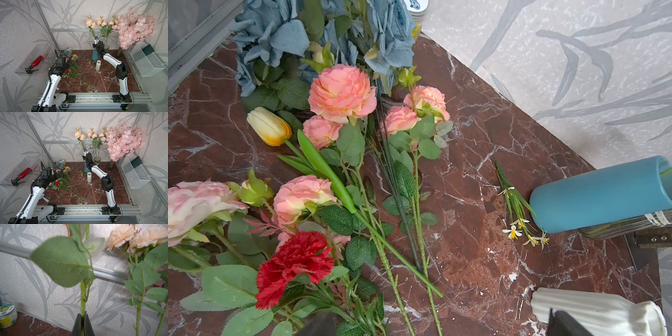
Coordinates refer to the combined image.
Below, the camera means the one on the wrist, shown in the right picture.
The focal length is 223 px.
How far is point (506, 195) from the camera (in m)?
0.45
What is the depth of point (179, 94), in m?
0.26
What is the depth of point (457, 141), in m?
0.44
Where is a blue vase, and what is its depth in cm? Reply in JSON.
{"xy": [602, 194], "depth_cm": 35.7}
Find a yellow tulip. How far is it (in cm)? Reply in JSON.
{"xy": [269, 124], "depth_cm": 26.0}
